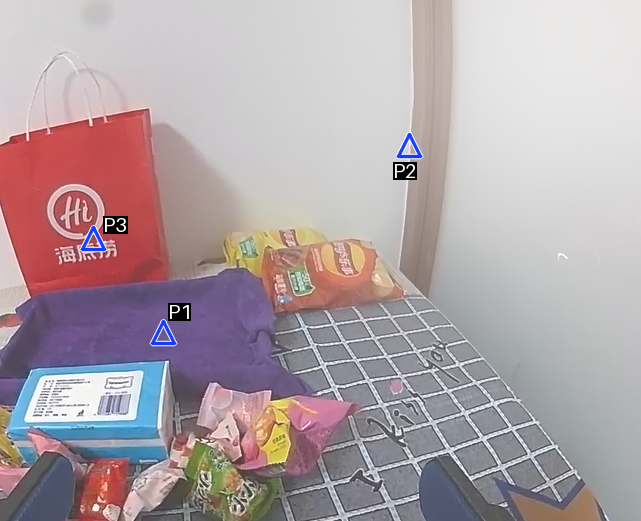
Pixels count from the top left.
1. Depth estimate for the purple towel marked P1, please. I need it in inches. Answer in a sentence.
The depth is 20.4 inches.
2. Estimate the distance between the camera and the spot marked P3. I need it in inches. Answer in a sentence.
I'd estimate 21.1 inches.
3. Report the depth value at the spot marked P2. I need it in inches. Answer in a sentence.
Its depth is about 30.7 inches.
